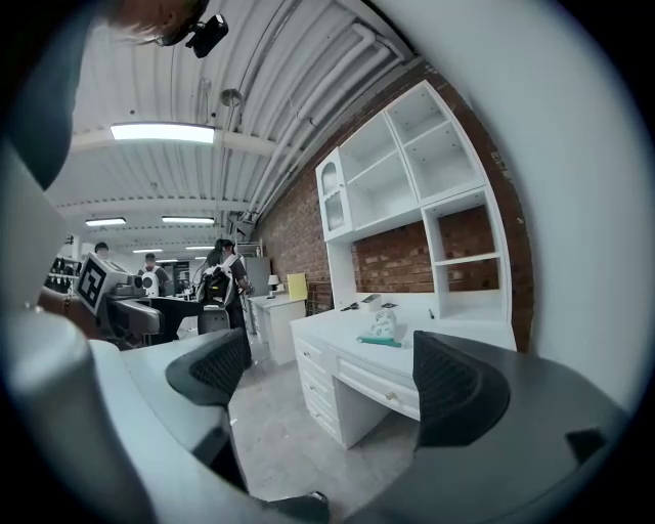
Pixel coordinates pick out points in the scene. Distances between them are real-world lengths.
- What's the as-the-crow-flies distance from the spot at pixel (184,234) to the spot at pixel (444,241)? Tell me briefly.
- About 5.12 meters, straight-line.
- Tell me if the spot at pixel (354,250) is farther away than the spot at pixel (184,234).
- No.
- Hey, which is nearer the camera, the spot at pixel (380,381) or the spot at pixel (292,279)? Tell me briefly.
- Looks like the spot at pixel (380,381).
